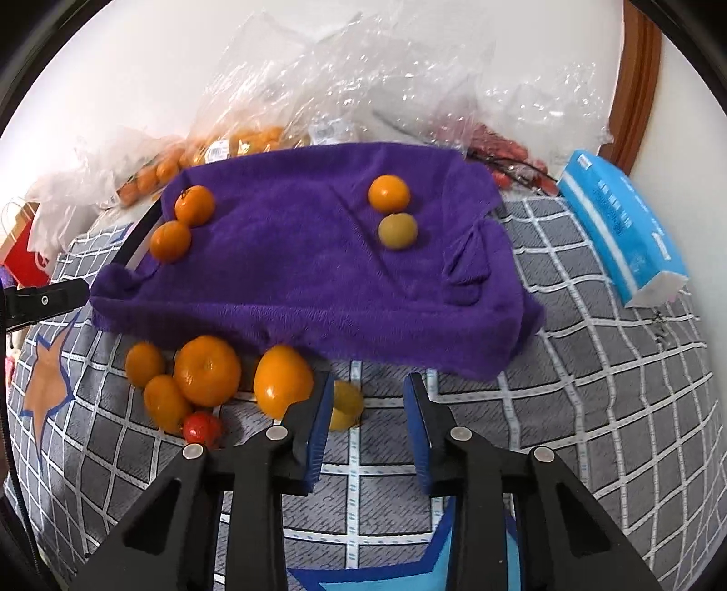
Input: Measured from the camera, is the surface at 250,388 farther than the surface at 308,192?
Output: no
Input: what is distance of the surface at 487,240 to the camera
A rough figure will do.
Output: 6 in
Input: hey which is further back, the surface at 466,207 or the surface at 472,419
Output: the surface at 466,207
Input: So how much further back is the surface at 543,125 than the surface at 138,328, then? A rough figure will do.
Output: 4 in
